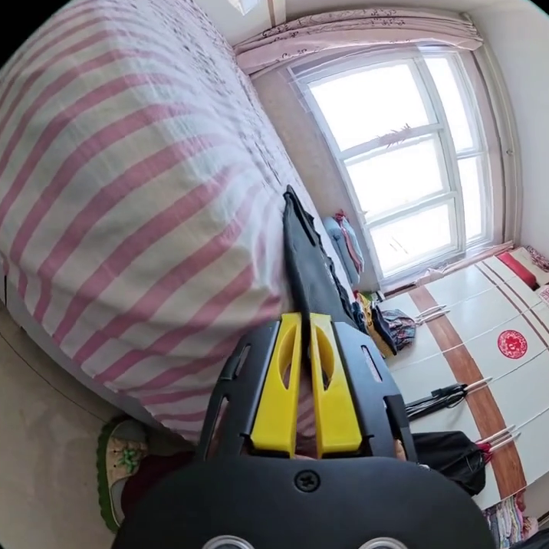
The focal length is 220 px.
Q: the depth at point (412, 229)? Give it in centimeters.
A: approximately 249.2 centimeters
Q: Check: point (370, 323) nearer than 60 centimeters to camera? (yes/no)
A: no
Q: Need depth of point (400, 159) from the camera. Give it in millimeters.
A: approximately 2079 millimeters
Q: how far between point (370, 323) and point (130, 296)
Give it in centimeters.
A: approximately 113.6 centimeters
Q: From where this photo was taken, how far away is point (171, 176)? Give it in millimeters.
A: approximately 131 millimeters
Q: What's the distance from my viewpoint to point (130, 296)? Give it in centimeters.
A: approximately 13.2 centimeters
